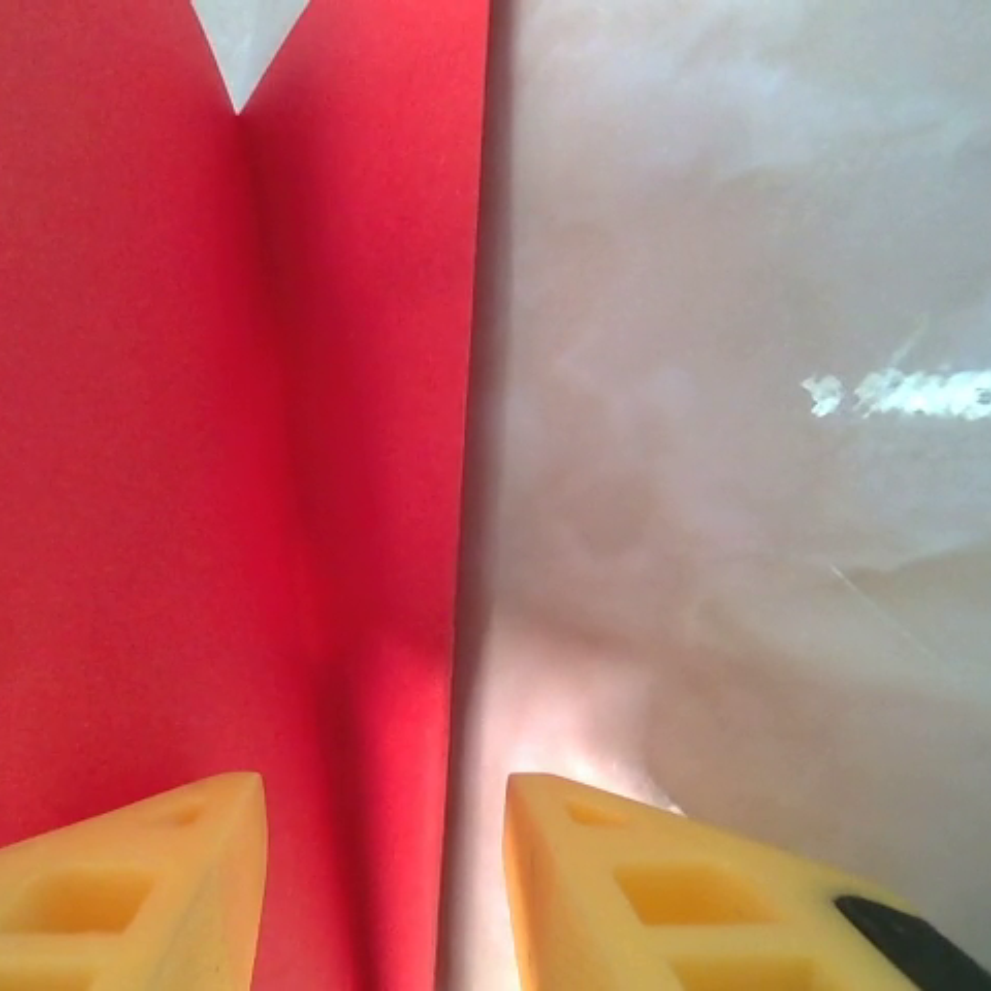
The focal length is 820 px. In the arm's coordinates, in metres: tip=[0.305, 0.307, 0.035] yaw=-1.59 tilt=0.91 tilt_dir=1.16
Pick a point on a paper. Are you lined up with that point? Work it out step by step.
Paper: pixel (32, 413)
Going straight down, the gripper lands at: (532, 747)
Error right in the picture ≈ -0.029 m
Error up in the picture ≈ 0.045 m
Picture right, in the arm's axes = (cos(yaw), sin(yaw)) = (cos(-1.59), sin(-1.59)) = (-0.019, -1.000)
Picture up, in the arm's axes = (-sin(yaw), cos(yaw)) = (1.000, -0.019)
Move = error right × picture right + error up × picture up = -0.029 × (-0.019, -1.000) + 0.045 × (1.000, -0.019) = (0.046, 0.028) m
Target = tip + move = (0.305, 0.307) + (0.046, 0.028) = (0.351, 0.335) m
Length of the move = √(0.046² + 0.028²) = 0.054 m
Lined up (within 0.02 m)? 0.054 ≥ 0.02, so no
